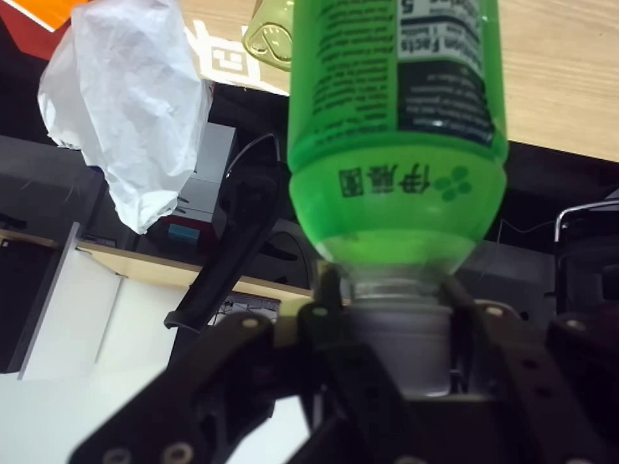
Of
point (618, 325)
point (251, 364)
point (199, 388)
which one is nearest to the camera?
point (199, 388)

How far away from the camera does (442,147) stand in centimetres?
13.1

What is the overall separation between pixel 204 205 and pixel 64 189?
1054 millimetres

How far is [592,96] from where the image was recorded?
0.46 meters

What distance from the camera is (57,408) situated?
231.6cm

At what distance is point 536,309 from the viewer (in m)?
2.83

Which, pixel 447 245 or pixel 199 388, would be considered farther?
pixel 447 245

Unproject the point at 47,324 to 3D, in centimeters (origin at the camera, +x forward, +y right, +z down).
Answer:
(177.4, -99.8, 35.2)

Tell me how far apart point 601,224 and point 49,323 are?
2.04 metres

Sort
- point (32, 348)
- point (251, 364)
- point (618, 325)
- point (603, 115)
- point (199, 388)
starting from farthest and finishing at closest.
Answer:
1. point (32, 348)
2. point (618, 325)
3. point (603, 115)
4. point (251, 364)
5. point (199, 388)

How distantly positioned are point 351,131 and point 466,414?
0.259 feet

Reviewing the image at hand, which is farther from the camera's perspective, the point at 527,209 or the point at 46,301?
the point at 527,209

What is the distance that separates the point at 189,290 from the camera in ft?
5.46

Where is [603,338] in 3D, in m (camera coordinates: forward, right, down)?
(0.116, 0.070, 0.026)

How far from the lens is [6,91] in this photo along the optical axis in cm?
242.8

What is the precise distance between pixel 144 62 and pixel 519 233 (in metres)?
2.59

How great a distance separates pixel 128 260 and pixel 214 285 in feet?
2.00

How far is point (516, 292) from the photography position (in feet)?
9.38

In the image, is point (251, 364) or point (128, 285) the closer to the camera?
point (251, 364)

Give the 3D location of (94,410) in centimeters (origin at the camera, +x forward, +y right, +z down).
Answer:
(233.8, -107.7, 89.3)

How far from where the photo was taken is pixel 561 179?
2.31m

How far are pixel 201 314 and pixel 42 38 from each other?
3.340 ft

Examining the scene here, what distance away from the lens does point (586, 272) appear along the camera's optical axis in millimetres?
1635
